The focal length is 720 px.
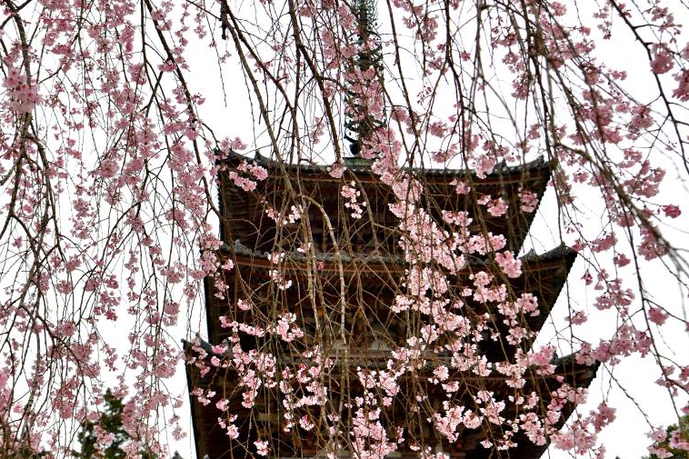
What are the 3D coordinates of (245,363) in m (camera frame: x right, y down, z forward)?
(-0.56, 0.76, 4.09)

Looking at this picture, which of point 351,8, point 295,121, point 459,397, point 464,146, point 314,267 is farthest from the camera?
point 459,397

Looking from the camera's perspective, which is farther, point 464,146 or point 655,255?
point 655,255

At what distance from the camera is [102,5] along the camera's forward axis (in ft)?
10.2

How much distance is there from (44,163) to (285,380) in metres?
1.21

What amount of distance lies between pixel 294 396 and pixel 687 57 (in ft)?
5.79

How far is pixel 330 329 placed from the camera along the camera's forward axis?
2.10 meters

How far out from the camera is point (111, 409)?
67.7 feet

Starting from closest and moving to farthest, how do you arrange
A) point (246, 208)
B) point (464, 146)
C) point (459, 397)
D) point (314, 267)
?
1. point (464, 146)
2. point (314, 267)
3. point (459, 397)
4. point (246, 208)

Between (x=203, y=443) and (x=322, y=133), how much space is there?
22.2 ft

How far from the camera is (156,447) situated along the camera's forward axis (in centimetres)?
293

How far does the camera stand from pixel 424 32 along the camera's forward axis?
2638mm

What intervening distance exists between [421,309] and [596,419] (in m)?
1.25

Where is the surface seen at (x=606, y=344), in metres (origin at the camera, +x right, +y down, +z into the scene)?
(0.83, 0.37, 2.29)

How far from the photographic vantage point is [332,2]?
286 centimetres

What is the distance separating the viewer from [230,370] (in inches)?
289

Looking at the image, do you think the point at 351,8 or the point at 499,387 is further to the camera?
the point at 499,387

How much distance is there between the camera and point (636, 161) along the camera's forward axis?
330 cm

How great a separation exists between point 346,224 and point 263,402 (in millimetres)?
5657

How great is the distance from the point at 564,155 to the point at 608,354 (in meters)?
0.97

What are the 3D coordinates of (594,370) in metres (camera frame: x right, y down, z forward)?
(2.54, 1.44, 7.39)

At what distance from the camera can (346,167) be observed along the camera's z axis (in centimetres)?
267
